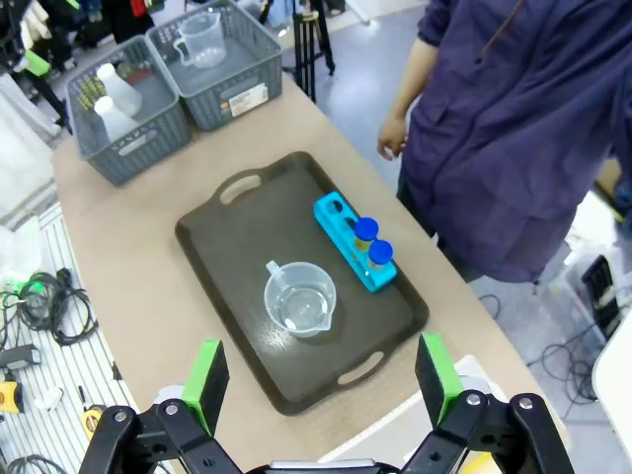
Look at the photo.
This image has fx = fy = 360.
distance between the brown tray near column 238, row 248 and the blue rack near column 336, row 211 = 181 millimetres
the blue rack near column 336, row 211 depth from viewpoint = 599 millimetres
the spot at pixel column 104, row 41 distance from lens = 2140 millimetres
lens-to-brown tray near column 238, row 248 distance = 616 millimetres
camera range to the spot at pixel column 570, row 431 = 1213 millimetres
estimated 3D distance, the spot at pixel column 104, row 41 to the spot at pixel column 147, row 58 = 2185 millimetres
